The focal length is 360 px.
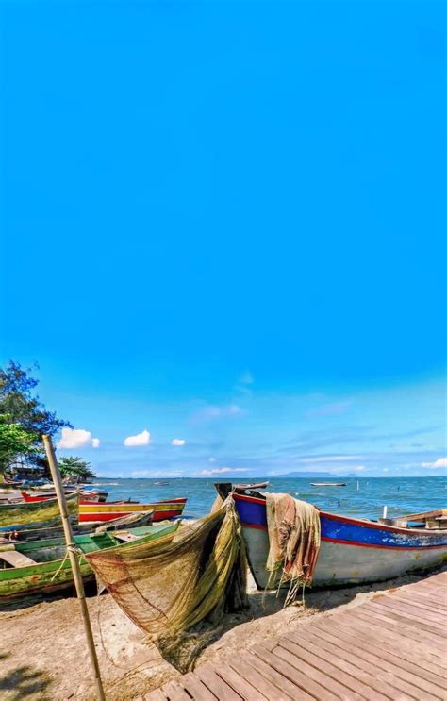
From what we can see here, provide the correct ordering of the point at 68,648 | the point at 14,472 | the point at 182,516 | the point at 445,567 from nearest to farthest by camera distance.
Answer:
the point at 68,648 < the point at 445,567 < the point at 182,516 < the point at 14,472

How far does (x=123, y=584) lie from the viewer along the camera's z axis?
5.07 meters

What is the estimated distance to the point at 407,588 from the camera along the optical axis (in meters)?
6.95

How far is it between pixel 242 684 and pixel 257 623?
246cm

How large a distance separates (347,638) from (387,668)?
0.75 metres

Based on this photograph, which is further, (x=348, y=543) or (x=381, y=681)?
(x=348, y=543)

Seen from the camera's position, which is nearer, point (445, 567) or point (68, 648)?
point (68, 648)

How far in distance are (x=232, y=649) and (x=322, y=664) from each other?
1724 millimetres

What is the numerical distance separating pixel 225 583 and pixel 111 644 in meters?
2.04

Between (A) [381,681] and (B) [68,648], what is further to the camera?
(B) [68,648]

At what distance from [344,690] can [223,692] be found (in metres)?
1.30

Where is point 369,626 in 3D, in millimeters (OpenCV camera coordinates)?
(2134, 4048, 5227)

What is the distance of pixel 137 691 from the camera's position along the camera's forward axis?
4.55 metres

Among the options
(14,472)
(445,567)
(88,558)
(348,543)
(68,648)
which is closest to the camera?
(88,558)

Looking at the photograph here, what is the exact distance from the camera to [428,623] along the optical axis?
17.5ft

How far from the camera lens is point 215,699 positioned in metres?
3.77

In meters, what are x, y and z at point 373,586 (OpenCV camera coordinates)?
(3.27, 5.12, 7.75)

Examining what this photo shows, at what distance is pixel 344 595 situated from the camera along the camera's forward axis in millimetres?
7262

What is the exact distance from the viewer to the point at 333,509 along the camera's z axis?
1299 inches

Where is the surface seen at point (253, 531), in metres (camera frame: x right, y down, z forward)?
(0.56, 3.41, 6.71)

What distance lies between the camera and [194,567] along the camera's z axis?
19.2 feet

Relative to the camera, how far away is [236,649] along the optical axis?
17.7 feet

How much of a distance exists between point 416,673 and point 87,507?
15868 mm
